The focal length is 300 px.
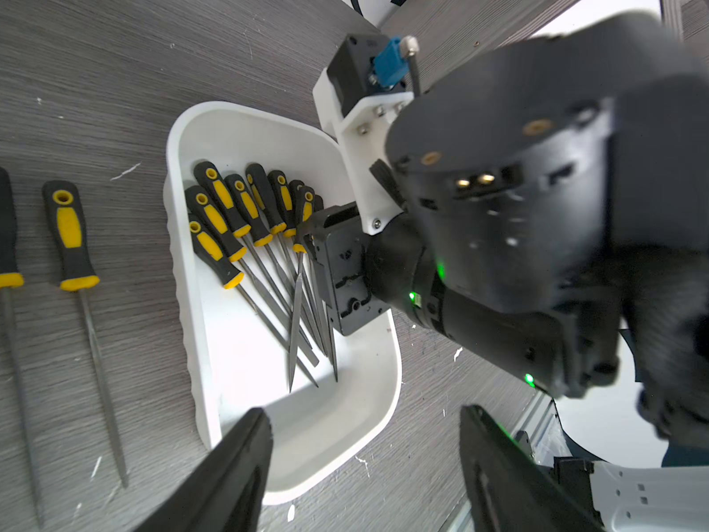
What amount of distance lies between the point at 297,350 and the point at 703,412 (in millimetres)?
239

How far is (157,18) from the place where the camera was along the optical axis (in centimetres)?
25.3

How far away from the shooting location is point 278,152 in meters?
0.278

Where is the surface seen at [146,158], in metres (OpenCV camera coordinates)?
(-0.157, -0.076, 0.224)

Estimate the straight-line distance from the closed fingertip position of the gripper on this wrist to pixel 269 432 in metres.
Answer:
0.030

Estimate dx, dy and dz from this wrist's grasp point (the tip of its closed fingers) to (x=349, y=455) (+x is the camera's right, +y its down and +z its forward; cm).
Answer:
(-0.5, 7.2, 10.8)

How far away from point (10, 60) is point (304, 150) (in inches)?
7.52

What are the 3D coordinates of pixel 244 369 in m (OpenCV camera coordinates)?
(-0.085, 0.075, 0.235)

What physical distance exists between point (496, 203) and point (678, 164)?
0.036 meters

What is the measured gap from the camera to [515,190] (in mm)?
63

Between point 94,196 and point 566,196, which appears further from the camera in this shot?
point 94,196

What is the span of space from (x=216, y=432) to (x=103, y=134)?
204 millimetres

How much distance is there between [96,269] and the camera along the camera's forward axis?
0.626 feet

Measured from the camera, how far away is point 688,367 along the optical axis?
0.076 metres

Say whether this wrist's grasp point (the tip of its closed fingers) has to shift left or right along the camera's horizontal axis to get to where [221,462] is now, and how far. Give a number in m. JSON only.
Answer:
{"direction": "left", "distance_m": 0.033}

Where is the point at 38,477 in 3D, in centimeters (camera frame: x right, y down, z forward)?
(-16.1, 10.1, 15.8)

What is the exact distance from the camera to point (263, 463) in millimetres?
93

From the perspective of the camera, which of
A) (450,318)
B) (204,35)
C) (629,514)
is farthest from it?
(629,514)

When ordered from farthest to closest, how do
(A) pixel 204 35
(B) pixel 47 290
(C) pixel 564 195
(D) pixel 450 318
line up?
1. (A) pixel 204 35
2. (B) pixel 47 290
3. (D) pixel 450 318
4. (C) pixel 564 195

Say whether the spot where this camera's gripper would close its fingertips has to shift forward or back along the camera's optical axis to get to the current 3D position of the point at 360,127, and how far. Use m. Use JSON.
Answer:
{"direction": "forward", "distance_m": 0.059}

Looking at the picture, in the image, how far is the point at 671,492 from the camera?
0.302 m

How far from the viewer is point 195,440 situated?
20.7 centimetres

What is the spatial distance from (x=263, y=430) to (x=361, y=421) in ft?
0.539

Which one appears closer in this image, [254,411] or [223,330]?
[254,411]

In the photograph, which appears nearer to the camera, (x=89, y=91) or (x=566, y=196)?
(x=566, y=196)

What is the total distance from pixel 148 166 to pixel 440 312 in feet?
0.761

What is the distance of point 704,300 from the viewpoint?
0.234 ft
